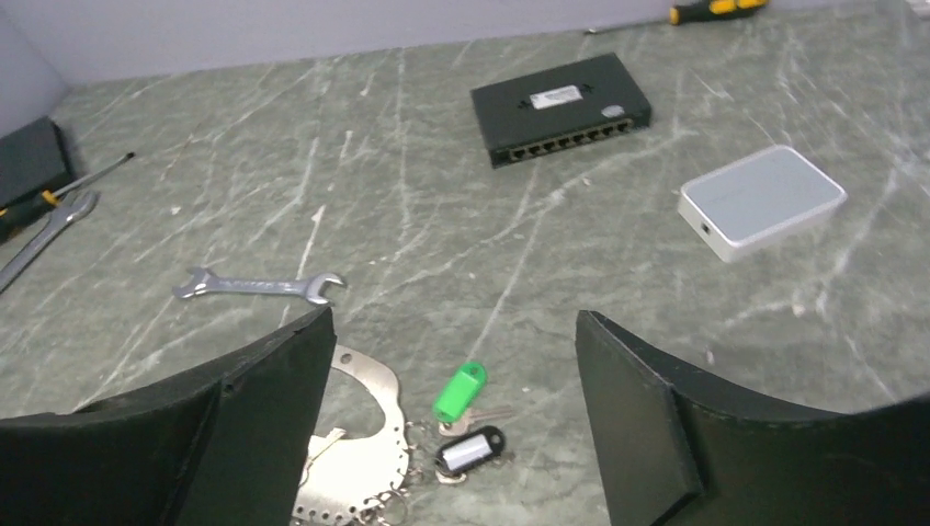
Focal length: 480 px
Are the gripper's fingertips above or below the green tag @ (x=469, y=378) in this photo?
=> Above
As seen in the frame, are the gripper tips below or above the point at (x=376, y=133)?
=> Below
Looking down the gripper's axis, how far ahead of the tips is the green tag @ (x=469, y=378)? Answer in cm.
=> 7.4 centimetres
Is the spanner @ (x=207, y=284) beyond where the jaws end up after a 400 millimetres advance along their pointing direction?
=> No
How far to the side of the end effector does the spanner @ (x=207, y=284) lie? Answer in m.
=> Left 0.244 metres
